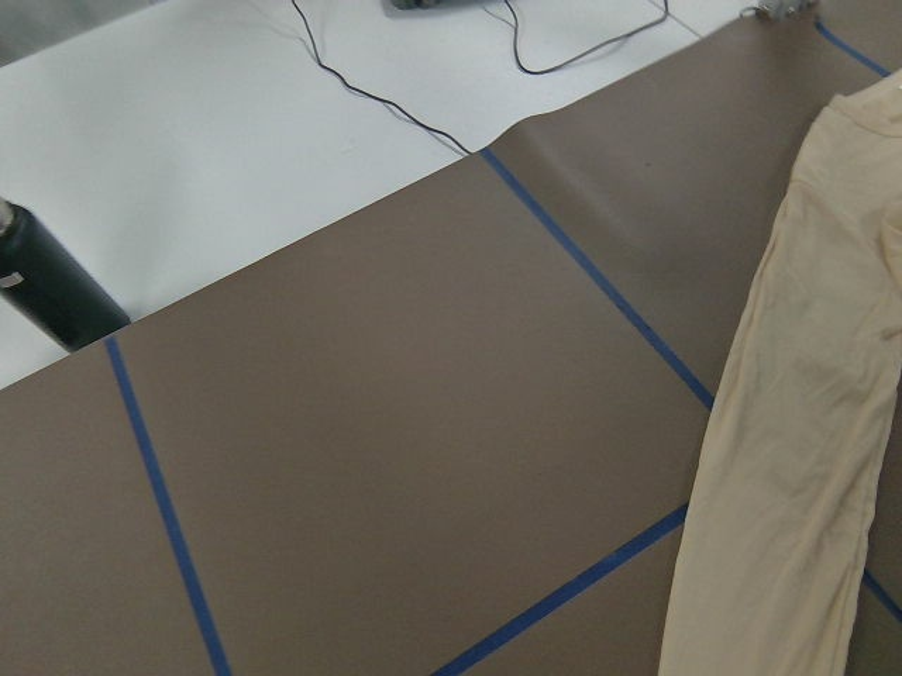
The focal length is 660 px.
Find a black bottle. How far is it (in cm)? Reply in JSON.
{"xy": [42, 280], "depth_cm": 59.1}
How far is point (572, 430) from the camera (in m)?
0.512
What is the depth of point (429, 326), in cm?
57.2
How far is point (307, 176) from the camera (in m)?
0.824
